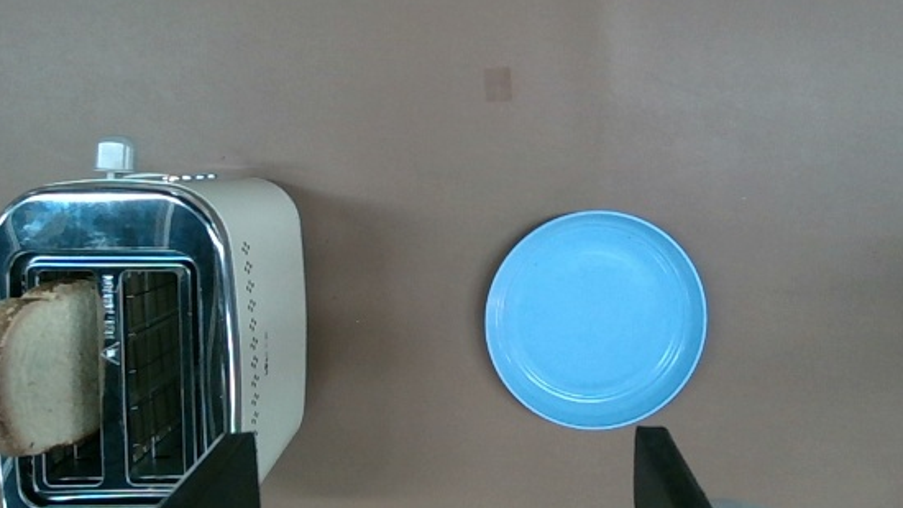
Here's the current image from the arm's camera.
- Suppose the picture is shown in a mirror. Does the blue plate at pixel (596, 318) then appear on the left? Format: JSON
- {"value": "yes"}
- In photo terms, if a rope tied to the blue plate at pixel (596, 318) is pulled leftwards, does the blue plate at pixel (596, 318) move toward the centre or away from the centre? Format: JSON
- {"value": "toward the centre"}
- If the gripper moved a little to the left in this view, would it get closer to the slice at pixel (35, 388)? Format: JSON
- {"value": "yes"}
